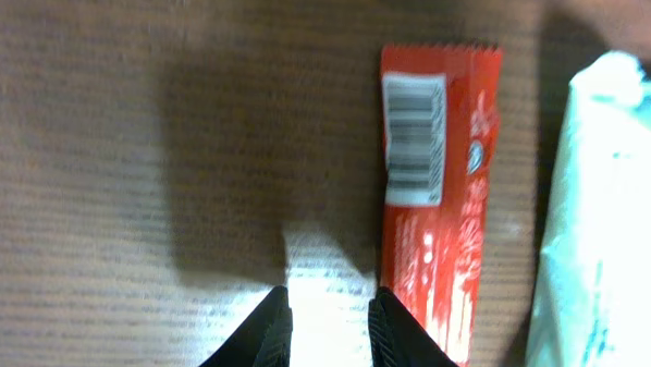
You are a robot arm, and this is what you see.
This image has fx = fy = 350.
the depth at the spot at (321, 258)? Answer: That's 10.3 cm.
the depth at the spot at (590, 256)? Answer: That's 8.6 cm.
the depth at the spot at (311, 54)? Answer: That's 8.8 cm.
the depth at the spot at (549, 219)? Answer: That's 9.9 cm.
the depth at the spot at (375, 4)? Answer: That's 8.7 cm.
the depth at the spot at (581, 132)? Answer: That's 8.1 cm.
